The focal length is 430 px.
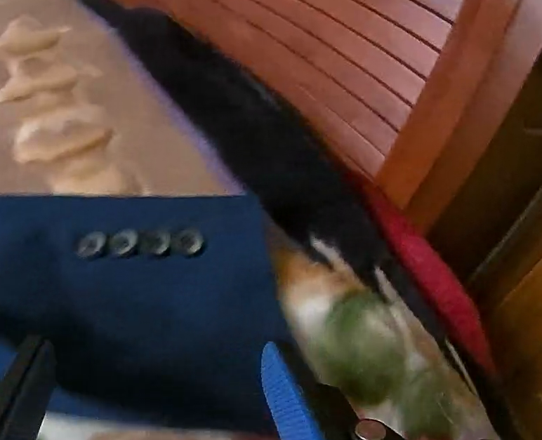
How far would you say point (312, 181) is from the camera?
28.1 centimetres

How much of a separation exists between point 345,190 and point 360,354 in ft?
0.416

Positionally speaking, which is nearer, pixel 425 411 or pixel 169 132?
pixel 425 411

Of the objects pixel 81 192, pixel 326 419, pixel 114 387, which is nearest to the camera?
pixel 326 419

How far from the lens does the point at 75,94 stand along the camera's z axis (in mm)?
272

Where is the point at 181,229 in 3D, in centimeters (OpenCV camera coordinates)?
(-4.4, 0.5, 20.9)

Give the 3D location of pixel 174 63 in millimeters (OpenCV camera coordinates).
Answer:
(-74, -129, 331)

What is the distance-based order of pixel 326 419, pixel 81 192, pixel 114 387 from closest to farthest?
pixel 326 419 → pixel 114 387 → pixel 81 192

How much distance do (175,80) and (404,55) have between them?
0.628 feet

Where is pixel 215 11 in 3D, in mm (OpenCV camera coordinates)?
(-57, -262, 499)

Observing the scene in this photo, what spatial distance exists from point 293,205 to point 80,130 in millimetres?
141

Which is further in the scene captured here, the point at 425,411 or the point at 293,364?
the point at 425,411

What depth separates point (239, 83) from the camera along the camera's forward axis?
34.6 cm

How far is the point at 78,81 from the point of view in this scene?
0.924 feet

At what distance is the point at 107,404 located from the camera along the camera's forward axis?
13.9 centimetres

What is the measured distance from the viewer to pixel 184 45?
14.60 inches

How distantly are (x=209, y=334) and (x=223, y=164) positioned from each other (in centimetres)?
11.9

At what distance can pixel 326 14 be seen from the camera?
1.260 feet

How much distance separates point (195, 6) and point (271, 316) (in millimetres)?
477

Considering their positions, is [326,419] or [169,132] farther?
[169,132]

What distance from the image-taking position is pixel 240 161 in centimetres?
26.8

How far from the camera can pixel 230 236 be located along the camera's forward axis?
0.701 feet

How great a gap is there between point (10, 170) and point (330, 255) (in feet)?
0.627
